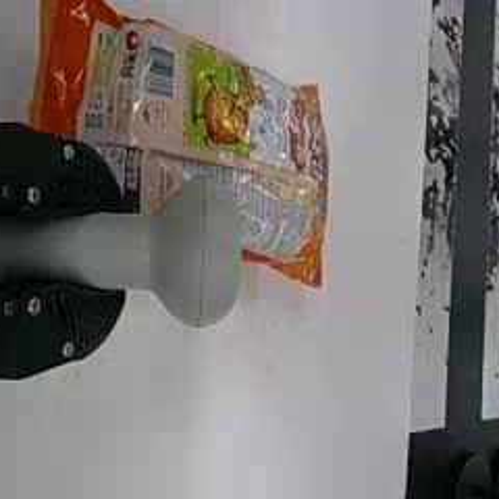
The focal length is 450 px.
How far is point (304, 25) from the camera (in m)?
0.44
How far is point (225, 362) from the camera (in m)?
0.37
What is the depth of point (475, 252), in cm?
214.6
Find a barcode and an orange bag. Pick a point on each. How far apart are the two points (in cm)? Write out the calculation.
Barcode: pixel (161, 57), depth ≈ 27.1 cm
Orange bag: pixel (181, 113), depth ≈ 27.5 cm
Gap across the image ≈ 3.5 cm
Depth gap = 27.5 - 27.1 = 0.4 cm
Total distance = √(gap across the image² + depth gap²) = √(3.5² + 0.4²) = 3.5 cm
